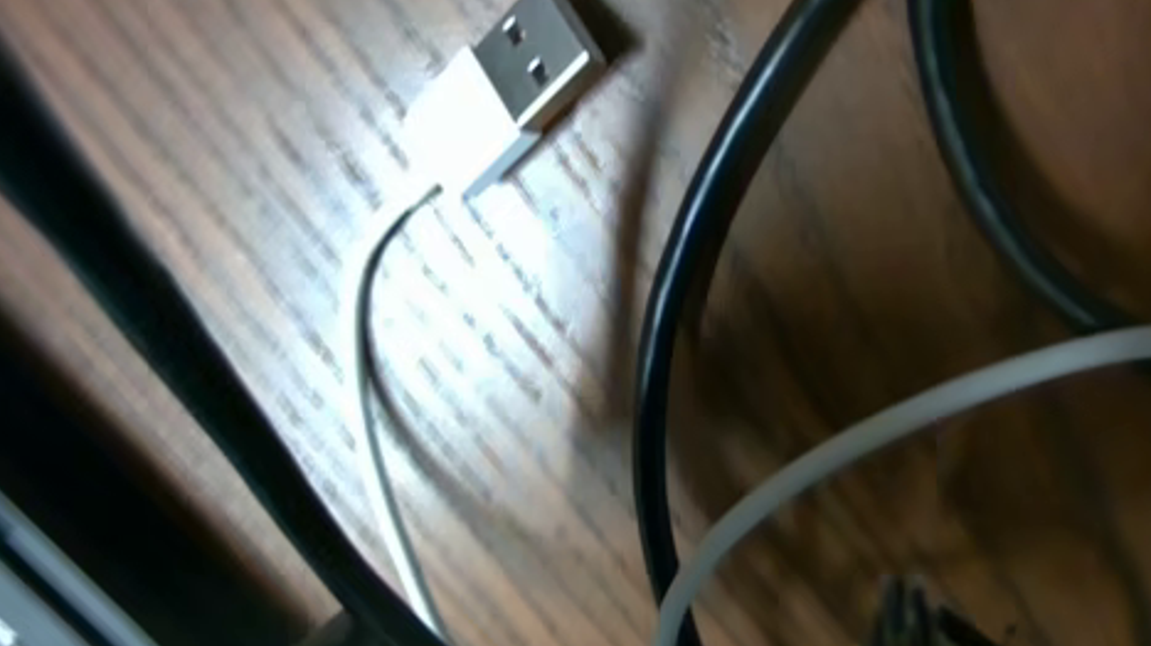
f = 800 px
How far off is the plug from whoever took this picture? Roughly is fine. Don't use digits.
Ten centimetres
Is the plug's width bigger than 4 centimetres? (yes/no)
No
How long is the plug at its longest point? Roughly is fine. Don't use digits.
Three centimetres
